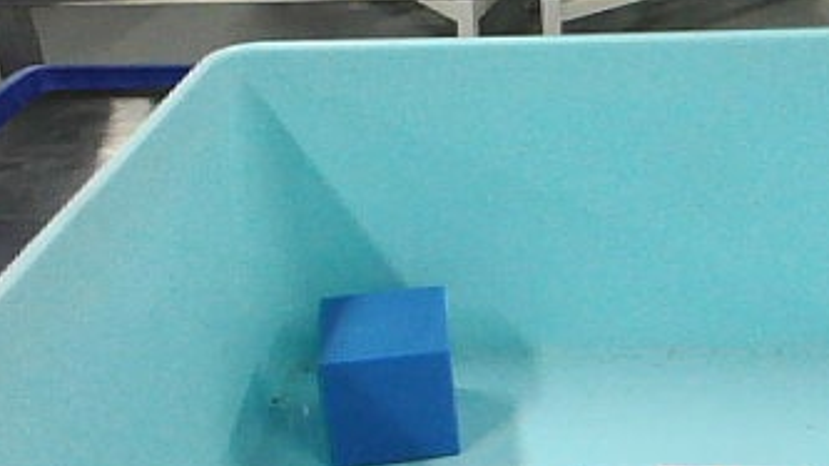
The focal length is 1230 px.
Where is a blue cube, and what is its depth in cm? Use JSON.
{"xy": [384, 375], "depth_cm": 31.7}
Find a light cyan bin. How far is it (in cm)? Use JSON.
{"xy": [48, 417], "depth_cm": 23.8}
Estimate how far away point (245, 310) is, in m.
0.341
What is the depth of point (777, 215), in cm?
35.4
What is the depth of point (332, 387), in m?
0.317
